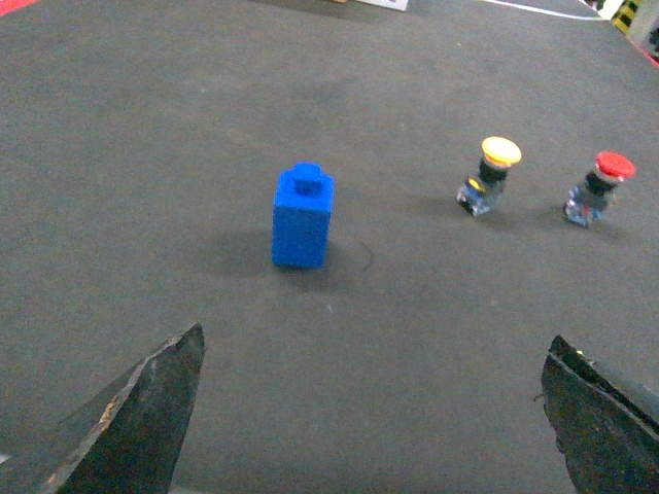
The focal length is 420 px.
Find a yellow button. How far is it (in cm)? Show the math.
Location: (501, 151)
Opposite edges: (484, 152), (520, 152)
Span in pixels = 520 - 484 = 36 px
True span ≈ 3.6 cm
Depth = focal length × true span / span in pixels = 420 × 3.6 / 36 = 42.0 cm
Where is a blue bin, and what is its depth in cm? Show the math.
Location: (305, 190)
Opposite edges: (274, 212), (329, 217)
Span in pixels = √((329 - 274)² + (217 - 212)²) = 55 px
True span ≈ 4.4 cm
Depth = focal length × true span / span in pixels = 420 × 4.4 / 55 = 33.6 cm
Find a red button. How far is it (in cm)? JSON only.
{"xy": [612, 164], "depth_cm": 43.6}
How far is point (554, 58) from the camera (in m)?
0.946
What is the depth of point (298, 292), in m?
0.357
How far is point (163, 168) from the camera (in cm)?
45.2
